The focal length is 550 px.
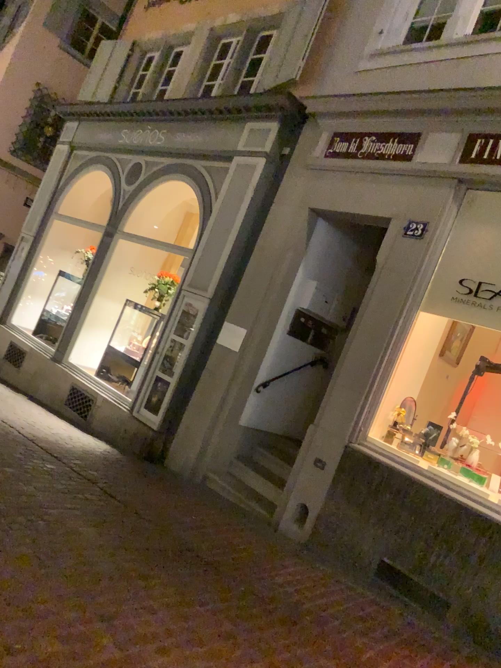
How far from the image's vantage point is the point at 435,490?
13.4ft

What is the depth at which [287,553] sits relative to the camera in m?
4.39

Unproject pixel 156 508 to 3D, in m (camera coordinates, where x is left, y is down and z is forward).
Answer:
(0.76, 1.48, 4.51)

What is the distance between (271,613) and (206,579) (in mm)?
446

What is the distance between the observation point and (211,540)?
13.7 ft

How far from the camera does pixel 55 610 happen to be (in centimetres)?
245

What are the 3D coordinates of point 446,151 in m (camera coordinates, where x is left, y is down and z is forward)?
(-1.71, -1.53, 4.82)

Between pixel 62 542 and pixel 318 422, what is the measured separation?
8.05ft

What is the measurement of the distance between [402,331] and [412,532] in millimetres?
1631

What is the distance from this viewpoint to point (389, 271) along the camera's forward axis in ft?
16.2

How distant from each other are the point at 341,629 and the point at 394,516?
44.3 inches

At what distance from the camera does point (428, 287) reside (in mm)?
4754

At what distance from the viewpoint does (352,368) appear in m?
4.89

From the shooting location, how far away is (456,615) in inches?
148

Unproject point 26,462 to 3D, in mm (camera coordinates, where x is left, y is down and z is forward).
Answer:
(1820, 1099, 4500)

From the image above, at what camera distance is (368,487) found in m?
4.45

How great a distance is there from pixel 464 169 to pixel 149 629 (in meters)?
4.10
